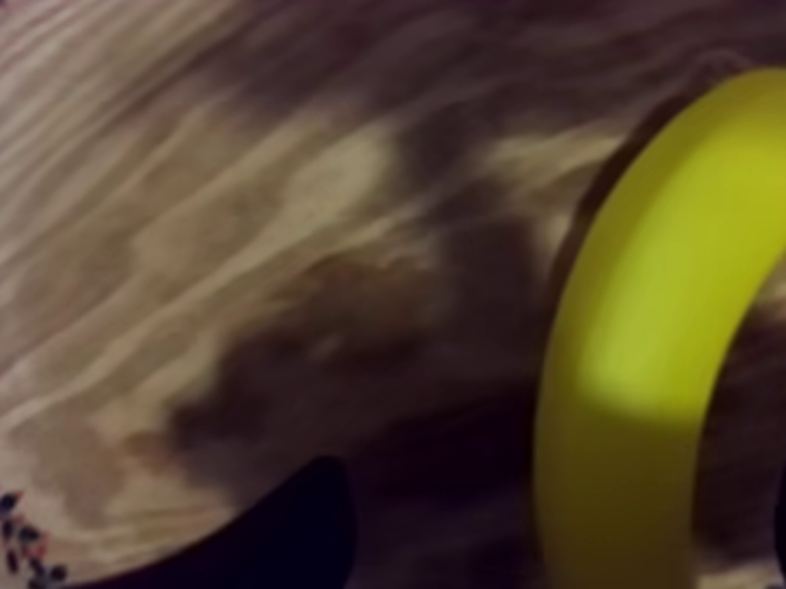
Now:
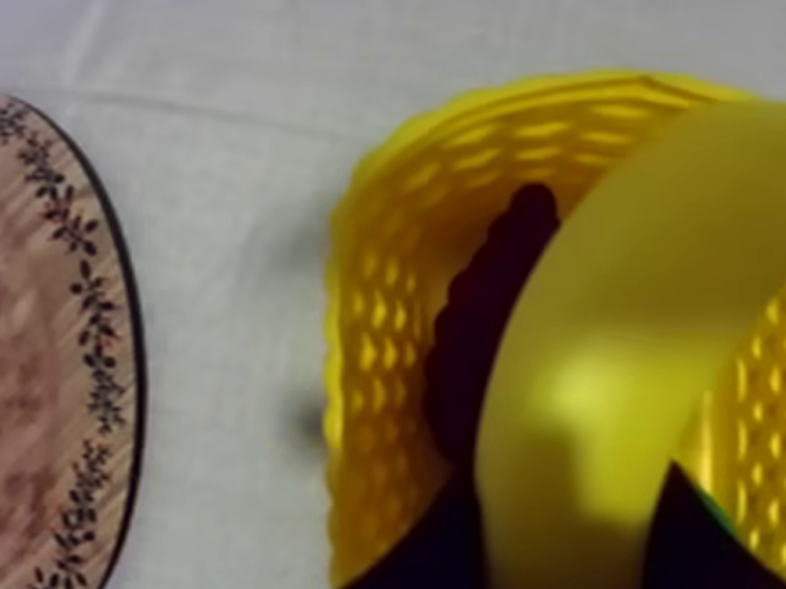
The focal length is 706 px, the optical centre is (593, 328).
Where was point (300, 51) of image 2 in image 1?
out of view
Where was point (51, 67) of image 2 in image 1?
out of view
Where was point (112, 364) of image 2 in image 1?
out of view
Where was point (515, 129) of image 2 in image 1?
out of view
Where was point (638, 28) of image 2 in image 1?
out of view
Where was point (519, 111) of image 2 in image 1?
out of view
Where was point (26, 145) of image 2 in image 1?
out of view
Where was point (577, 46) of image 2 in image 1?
out of view
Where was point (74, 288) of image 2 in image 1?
out of view
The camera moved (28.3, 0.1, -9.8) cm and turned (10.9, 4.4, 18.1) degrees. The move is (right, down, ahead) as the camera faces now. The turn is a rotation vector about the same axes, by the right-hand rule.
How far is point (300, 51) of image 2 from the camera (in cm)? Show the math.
In image 1: out of view, so can't triangulate
Estimated depth: about 28.2 cm
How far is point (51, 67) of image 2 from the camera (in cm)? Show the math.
In image 1: out of view, so can't triangulate
Estimated depth: about 25.6 cm
